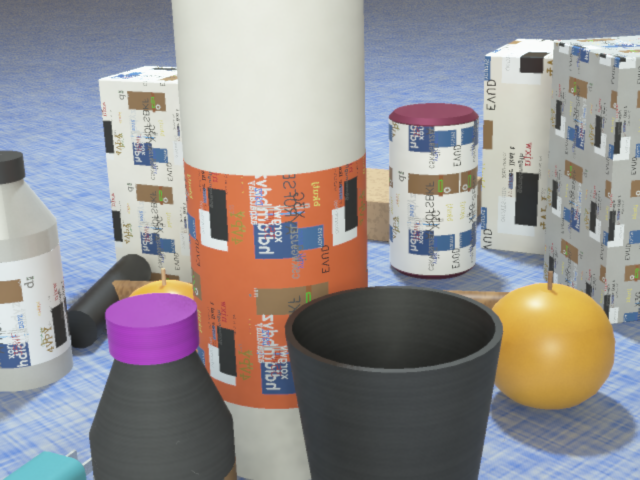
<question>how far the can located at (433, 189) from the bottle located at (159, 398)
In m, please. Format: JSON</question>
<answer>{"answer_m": 0.430}</answer>
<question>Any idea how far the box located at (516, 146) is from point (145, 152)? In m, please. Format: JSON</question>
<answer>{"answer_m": 0.283}</answer>
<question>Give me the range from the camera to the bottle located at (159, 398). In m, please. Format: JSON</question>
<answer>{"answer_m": 0.324}</answer>
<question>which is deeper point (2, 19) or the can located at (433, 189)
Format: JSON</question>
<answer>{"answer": "point (2, 19)"}</answer>
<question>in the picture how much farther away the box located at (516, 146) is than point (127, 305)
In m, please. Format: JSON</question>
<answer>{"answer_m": 0.440}</answer>
